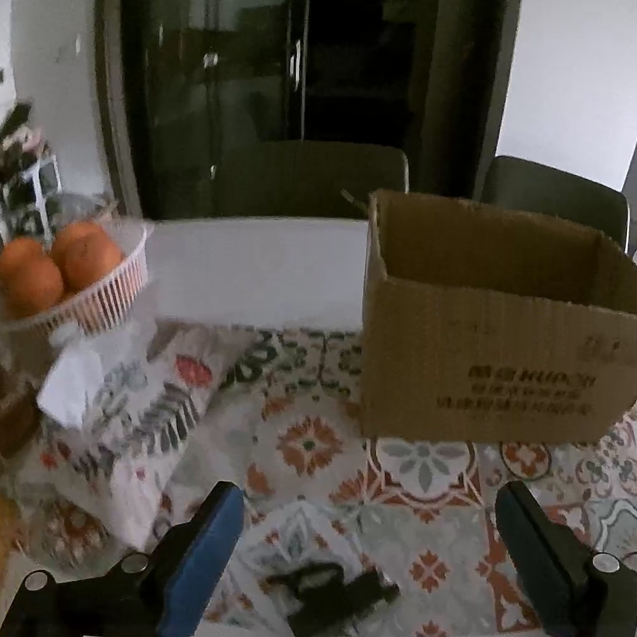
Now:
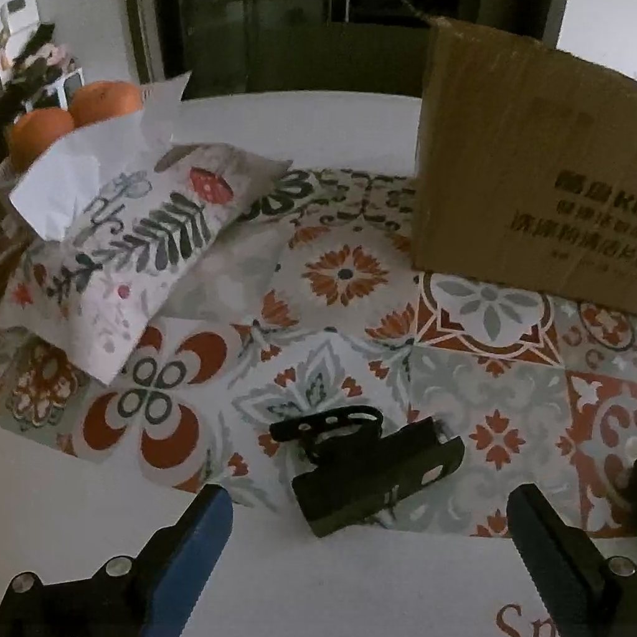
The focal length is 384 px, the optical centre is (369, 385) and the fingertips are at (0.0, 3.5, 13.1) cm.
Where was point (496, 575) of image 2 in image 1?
out of view
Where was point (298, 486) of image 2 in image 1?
[290, 619]
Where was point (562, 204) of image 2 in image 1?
[475, 386]
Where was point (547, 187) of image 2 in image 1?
[462, 377]
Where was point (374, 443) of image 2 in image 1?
[338, 589]
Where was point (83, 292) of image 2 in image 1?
[111, 479]
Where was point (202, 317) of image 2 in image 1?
[200, 485]
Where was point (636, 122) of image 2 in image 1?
[535, 320]
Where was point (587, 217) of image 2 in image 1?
[498, 391]
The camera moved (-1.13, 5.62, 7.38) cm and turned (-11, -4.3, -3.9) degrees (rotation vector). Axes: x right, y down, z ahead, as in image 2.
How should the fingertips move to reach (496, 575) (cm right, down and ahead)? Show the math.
In image 1: out of view, so can't triangulate
Depth by eye ≈ 14.7 cm
Right of the camera ≈ 5.6 cm
Down from the camera ≈ 8.3 cm
Offset = (right, down, depth) - fingertips = (5.6, 8.3, 14.7) - (0.0, 3.5, 13.1) = (5.6, 4.8, 1.6) cm
Between the fingers? no
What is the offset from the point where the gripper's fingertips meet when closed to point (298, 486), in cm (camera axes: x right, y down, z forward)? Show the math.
In image 1: (290, 619)
Lens distortion: too large to triangulate
Depth by eye ≈ 14.1 cm
Right of the camera = (x - centre x) * depth / focal length = (298 - 369) * 14.1 / 384 = -2.6 cm
Down from the camera = (y - centre y) * depth / focal length = (486 - 385) * 14.1 / 384 = 3.7 cm
Offset = (right, down, depth) - fingertips = (-2.6, 3.7, 14.1) - (0.0, 3.5, 13.1) = (-2.6, 0.2, 1.0) cm
Between the fingers? maybe
